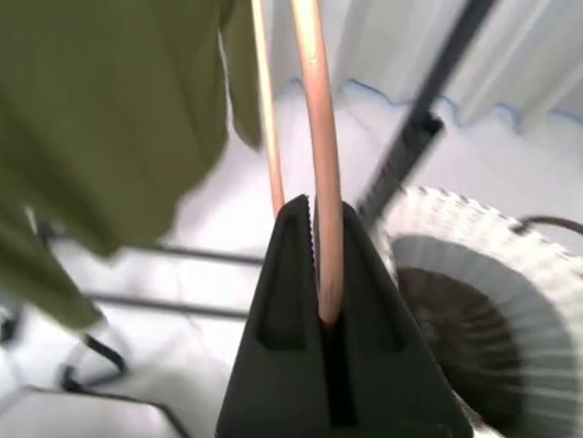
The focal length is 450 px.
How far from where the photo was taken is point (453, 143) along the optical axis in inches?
52.94

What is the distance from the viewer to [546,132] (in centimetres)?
140.1

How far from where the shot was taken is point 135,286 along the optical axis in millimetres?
1078

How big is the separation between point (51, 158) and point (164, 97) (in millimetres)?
149

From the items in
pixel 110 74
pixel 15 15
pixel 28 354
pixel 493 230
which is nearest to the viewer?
pixel 15 15

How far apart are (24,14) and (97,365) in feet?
2.84

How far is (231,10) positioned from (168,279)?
736 mm

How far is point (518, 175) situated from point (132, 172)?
1.16 metres

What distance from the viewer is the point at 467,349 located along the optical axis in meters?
1.04

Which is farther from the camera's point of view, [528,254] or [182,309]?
[182,309]

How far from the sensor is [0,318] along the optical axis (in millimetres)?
999

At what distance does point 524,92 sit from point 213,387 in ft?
3.90

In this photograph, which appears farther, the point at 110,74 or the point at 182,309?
the point at 182,309

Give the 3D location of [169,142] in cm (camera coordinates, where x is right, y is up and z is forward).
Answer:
(-16.4, 10.3, 59.4)

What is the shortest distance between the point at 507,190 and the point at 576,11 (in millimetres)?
475

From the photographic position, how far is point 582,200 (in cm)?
132.3

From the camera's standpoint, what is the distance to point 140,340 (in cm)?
103.5

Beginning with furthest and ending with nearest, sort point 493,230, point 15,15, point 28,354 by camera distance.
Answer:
point 28,354
point 493,230
point 15,15

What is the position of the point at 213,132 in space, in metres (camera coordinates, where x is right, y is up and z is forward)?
(-0.119, 0.132, 0.677)

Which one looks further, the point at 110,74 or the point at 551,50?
the point at 551,50

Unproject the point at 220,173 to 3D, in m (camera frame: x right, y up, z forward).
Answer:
(-0.196, 0.124, 1.221)

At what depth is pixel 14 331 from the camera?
1.00m

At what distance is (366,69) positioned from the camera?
1.30 metres
